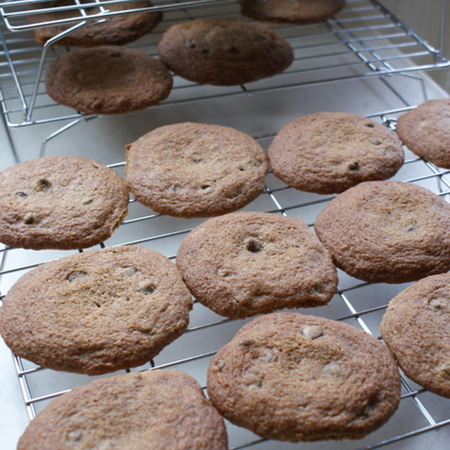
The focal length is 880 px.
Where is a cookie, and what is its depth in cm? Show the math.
Pixel: (304, 379)
Edge pixels: (209, 372), (399, 386)
Size in pixels = sqrt((399 - 209)^2 + (386 - 372)^2) = 191 px
Actual size: about 8.3 cm
Depth = focal length * actual size / size in pixels = 880 * 8.3 / 191 = 38.2 cm
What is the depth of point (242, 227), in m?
0.454
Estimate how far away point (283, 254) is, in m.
0.441
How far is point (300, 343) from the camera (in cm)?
39.6
